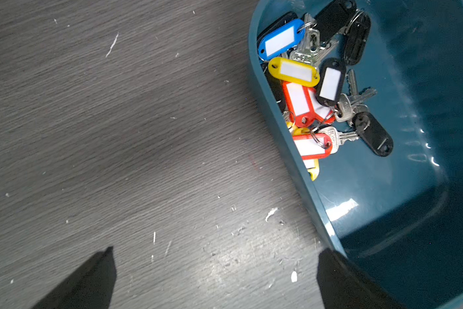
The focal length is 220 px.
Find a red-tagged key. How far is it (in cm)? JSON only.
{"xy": [315, 149], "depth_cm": 20.5}
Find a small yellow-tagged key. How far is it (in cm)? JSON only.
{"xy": [289, 70], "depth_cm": 20.0}
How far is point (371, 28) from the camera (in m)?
0.218
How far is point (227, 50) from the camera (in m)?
0.216
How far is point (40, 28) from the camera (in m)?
0.207
